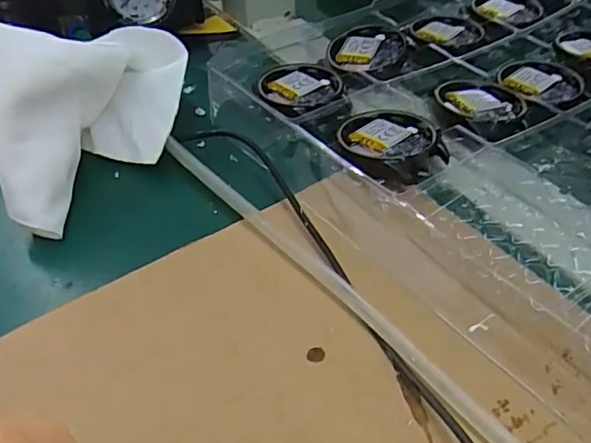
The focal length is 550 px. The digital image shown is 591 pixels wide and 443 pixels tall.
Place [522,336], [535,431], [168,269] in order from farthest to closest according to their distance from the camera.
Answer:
1. [168,269]
2. [522,336]
3. [535,431]

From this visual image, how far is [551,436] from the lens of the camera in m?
0.165

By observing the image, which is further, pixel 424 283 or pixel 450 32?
pixel 450 32

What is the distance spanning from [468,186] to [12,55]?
195 mm

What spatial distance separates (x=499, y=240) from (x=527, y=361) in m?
0.052

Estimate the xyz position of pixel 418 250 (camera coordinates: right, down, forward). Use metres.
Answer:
(0.048, 0.011, 0.217)

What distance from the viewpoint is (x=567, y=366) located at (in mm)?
182

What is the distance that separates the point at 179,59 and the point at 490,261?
165mm

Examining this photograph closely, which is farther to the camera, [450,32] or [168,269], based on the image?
[450,32]

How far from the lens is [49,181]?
0.226 metres

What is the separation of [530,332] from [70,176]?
0.640 ft

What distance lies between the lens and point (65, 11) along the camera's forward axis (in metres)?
0.323

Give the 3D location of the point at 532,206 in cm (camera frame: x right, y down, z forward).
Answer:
(10.2, -0.7, 23.8)

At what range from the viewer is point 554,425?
167 mm

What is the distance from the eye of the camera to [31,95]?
219mm

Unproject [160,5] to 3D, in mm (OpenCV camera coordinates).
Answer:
(-85, -137, 351)

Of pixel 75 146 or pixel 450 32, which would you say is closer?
pixel 75 146

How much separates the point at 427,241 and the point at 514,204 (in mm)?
50

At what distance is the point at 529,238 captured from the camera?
21.9 cm

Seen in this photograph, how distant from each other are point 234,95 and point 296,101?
3.4 cm

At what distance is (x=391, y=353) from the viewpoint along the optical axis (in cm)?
18.2

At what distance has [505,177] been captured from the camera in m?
0.252

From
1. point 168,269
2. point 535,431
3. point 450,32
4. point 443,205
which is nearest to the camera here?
point 535,431
